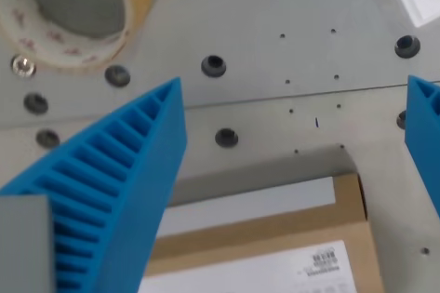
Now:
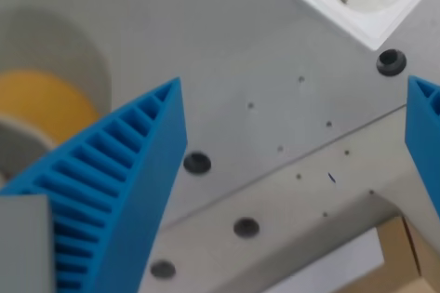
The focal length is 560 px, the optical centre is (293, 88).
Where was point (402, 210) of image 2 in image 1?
[358, 170]
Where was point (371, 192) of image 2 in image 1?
[342, 146]
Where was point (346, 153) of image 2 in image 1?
[338, 106]
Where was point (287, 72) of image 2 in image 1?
[325, 20]
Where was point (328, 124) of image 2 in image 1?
[336, 77]
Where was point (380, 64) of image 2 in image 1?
[396, 46]
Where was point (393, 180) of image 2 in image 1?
[363, 143]
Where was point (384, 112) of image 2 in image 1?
[383, 84]
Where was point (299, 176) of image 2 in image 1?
[291, 110]
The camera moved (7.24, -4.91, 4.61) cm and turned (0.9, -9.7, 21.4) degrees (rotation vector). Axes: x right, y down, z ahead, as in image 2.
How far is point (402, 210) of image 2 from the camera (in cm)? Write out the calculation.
Same point in image 1: (358, 170)
Lens distortion: small
Without the rotation = (358, 170) rotated by (-0.9, 9.7, -21.4) degrees = (484, 134)
Shift in x = 484 − 402 = 82 px
Pixels from centre = 484 − 293 = 191 px
Depth = (focal length × move right − pixels from centre × move ahead) / shift = (560 × 7.24 − 191 × 4.61) / 82 = (4054.4 − 880.51) / 82 = 3173.89 / 82 = 38.7 cm
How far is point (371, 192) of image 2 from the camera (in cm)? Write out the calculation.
Same point in image 1: (342, 146)
Lens distortion: small
Without the rotation = (342, 146) rotated by (-0.9, 9.7, -21.4) degrees = (458, 116)
Shift in x = 458 − 371 = 87 px
Pixels from centre = 458 − 293 = 165 px
Depth = (focal length × move right − pixels from centre × move ahead) / shift = (560 × 7.24 − 165 × 4.61) / 87 = (4054.4 − 760.65) / 87 = 3293.75 / 87 = 37.9 cm
